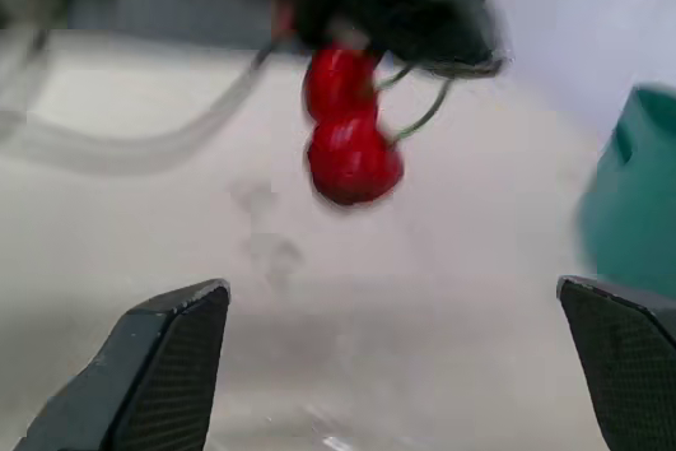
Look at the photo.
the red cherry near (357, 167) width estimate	1.2 in
